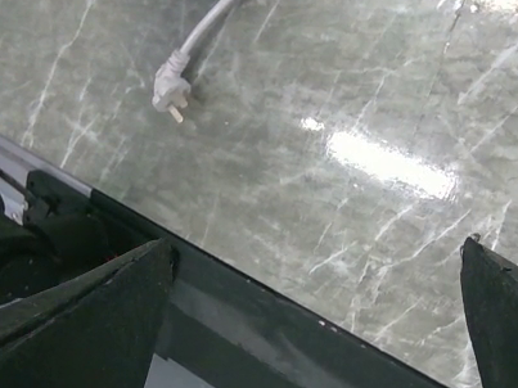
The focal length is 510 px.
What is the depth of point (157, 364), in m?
0.496
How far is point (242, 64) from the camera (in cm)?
39.8
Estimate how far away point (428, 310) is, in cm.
36.9
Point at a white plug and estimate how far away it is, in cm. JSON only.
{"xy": [171, 90], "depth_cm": 40.2}
